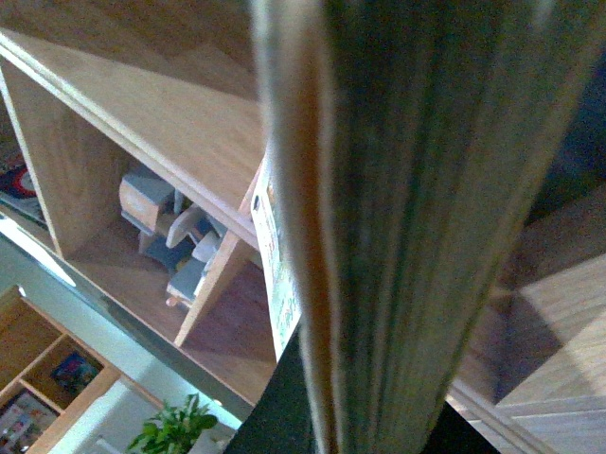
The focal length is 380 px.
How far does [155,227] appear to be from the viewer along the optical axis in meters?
0.675

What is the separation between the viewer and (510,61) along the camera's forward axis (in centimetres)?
6.8

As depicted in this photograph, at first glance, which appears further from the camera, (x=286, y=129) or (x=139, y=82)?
(x=139, y=82)

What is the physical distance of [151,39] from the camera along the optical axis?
47.2cm

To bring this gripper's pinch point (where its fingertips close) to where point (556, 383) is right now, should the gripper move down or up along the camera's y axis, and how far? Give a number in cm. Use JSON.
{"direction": "down", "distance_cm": 12.3}

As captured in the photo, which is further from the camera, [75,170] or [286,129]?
[75,170]

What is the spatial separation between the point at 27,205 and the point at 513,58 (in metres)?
1.011

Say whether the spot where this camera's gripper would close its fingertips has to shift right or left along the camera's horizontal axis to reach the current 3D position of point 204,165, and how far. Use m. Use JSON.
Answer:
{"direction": "left", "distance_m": 0.116}

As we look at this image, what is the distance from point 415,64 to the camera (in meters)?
0.064

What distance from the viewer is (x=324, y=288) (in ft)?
0.244

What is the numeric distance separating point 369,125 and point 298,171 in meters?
0.016

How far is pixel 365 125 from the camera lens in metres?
0.066

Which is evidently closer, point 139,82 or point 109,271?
point 139,82

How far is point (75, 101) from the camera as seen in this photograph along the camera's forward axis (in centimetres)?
41.9

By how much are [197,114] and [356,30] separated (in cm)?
41.0

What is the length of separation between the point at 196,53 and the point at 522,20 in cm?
49.2

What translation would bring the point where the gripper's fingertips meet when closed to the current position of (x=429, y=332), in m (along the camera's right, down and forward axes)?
(0.016, -0.003, -0.028)

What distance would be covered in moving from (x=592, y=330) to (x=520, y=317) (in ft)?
0.343

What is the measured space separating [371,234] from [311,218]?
0.038 ft

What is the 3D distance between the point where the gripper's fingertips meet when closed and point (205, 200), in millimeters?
335

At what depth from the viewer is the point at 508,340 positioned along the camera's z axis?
0.455 m

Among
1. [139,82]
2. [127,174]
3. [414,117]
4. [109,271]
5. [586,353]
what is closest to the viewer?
[414,117]

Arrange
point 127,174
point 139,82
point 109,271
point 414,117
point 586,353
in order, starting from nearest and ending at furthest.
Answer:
point 414,117 < point 586,353 < point 139,82 < point 127,174 < point 109,271

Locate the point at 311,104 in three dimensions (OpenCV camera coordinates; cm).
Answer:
(0.2, -2.3, 6.9)

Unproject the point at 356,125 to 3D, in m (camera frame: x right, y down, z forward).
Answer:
(0.009, -0.019, 0.066)

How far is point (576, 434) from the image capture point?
35.6 cm

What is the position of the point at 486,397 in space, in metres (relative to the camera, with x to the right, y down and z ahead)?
(0.198, 0.180, 0.404)
